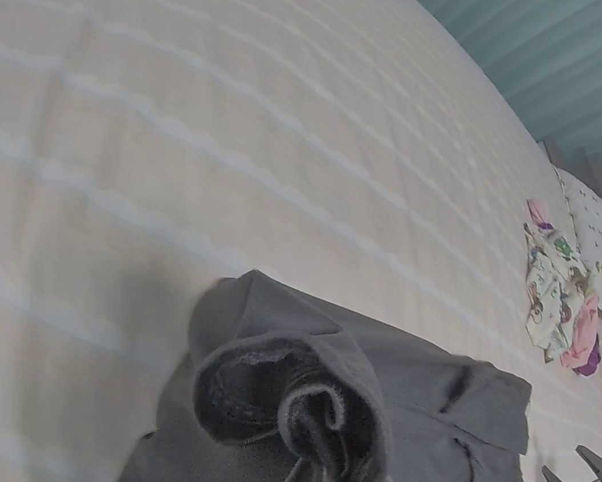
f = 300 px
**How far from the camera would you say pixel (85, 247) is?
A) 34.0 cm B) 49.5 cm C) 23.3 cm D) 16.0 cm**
D

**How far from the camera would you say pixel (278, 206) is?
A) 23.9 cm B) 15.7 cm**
A

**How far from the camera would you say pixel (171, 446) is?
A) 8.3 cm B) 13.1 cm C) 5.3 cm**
B

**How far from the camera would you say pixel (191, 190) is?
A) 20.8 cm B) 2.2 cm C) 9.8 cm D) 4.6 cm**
A

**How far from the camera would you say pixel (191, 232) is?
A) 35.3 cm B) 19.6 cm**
B

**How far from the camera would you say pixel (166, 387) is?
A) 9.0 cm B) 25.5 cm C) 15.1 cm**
C

